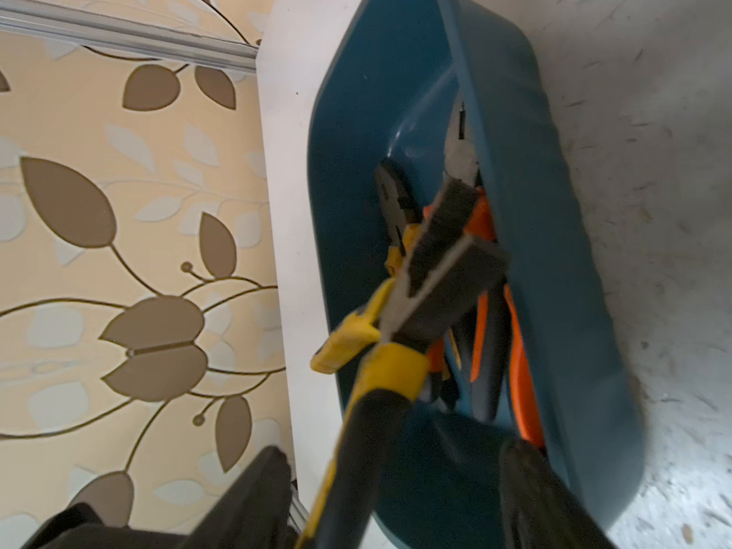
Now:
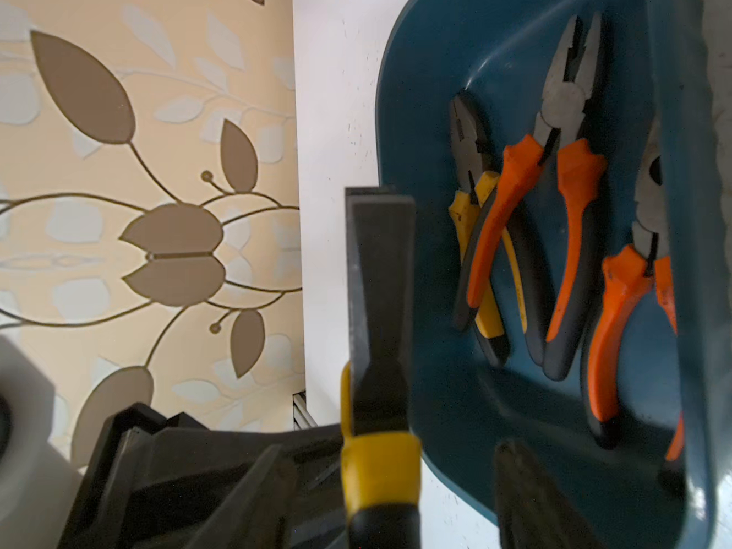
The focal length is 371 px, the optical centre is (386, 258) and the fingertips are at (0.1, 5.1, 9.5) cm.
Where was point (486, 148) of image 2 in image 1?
[409, 204]
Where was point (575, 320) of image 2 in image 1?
[499, 352]
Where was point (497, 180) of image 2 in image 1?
[417, 230]
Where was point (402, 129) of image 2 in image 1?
[335, 198]
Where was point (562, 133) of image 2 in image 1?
[463, 183]
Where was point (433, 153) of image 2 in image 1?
[364, 215]
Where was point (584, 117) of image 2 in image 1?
[478, 167]
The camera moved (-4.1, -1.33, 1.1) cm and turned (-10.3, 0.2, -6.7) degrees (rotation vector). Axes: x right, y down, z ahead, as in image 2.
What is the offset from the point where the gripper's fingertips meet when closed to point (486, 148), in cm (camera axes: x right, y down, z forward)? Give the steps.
Same point in image 1: (409, 204)
Lens distortion: small
Without the rotation = (409, 204) rotated by (10.3, -0.2, 6.7) degrees = (419, 137)
Disparity in x = 419 - 486 = -67 px
Pixels from centre = 419 - 386 = 33 px
Depth = (focal length * move right - pixels from centre * move ahead) / disparity = (371 * (-4.1) - 33 * 1.1) / (-67) = (-1521.1 - 36.3) / (-67) = -1557.4 / (-67) = 23.2 cm
Right of the camera: about 6.3 cm
Down from the camera: about -6.4 cm
Offset = (right, down, depth) - fingertips = (6.3, -6.4, 23.2) - (0.1, 5.1, 9.5) = (6.2, -11.5, 13.7) cm
Would closing now pinch that exact spot? no
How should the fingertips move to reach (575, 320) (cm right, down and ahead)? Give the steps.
Same point in image 1: (499, 352)
Lens distortion: small
Without the rotation = (499, 352) rotated by (10.3, -0.2, 6.7) degrees = (487, 295)
Disparity in x = 487 - 575 = -88 px
Pixels from centre = 487 - 386 = 101 px
Depth = (focal length * move right - pixels from centre * move ahead) / disparity = (371 * (-4.1) - 101 * 1.1) / (-88) = (-1521.1 - 111.1) / (-88) = -1632.2 / (-88) = 18.5 cm
Right of the camera: about 9.5 cm
Down from the camera: about 2.9 cm
Offset = (right, down, depth) - fingertips = (9.5, 2.9, 18.5) - (0.1, 5.1, 9.5) = (9.4, -2.2, 9.0) cm
Would closing now pinch that exact spot? no
